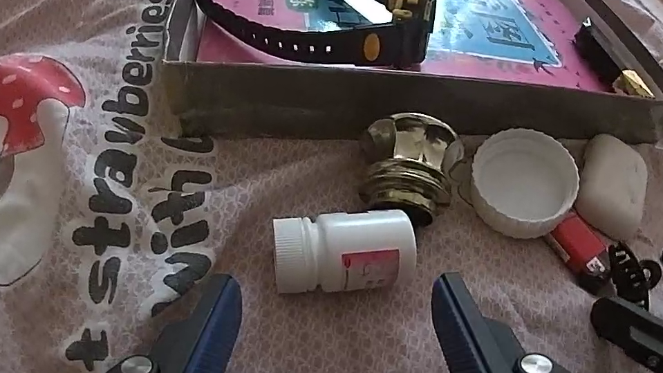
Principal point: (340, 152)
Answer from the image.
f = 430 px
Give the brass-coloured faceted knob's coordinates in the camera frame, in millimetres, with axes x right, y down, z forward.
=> (26, -2, 157)
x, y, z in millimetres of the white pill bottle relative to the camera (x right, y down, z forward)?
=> (1, 24, 133)
